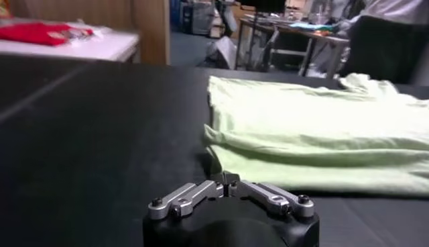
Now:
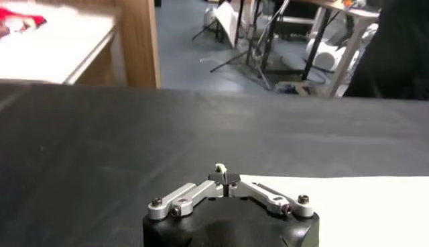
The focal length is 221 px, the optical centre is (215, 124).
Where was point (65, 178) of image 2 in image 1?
[128, 91]
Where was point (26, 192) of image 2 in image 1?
[110, 93]
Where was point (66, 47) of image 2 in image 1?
[109, 47]
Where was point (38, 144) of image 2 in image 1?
[110, 80]
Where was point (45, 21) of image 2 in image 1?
[93, 33]
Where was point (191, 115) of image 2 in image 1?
[197, 76]
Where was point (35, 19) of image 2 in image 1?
[87, 31]
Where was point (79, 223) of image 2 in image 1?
[140, 103]
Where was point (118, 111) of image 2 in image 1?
[152, 72]
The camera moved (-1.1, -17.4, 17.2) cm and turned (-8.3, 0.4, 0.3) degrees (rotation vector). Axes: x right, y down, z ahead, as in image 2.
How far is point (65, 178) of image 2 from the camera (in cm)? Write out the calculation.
In image 1: (128, 91)
Lens distortion: small
Corrected for the turn = (128, 91) rotated by (8.3, -0.4, -0.3) degrees = (123, 58)
Disparity in y = 58 - 178 = -120 px
Pixels from centre = 58 - 124 = -66 px
Depth = (focal length × move down - pixels from centre × move ahead) / disparity = (221 × (-17.4) - (-66) × 17.2) / (-120) = (-3845.4 - (-1135.2)) / (-120) = -2710.2 / (-120) = 22.6 cm
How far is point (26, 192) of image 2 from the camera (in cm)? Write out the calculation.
In image 1: (110, 93)
Lens distortion: small
Corrected for the turn = (110, 93) rotated by (8.3, -0.4, -0.3) degrees = (104, 60)
Disparity in y = 60 - 192 = -132 px
Pixels from centre = 60 - 124 = -64 px
Depth = (focal length × move down - pixels from centre × move ahead) / disparity = (221 × (-17.4) - (-64) × 17.2) / (-132) = (-3845.4 - (-1100.8)) / (-132) = -2744.6 / (-132) = 20.8 cm
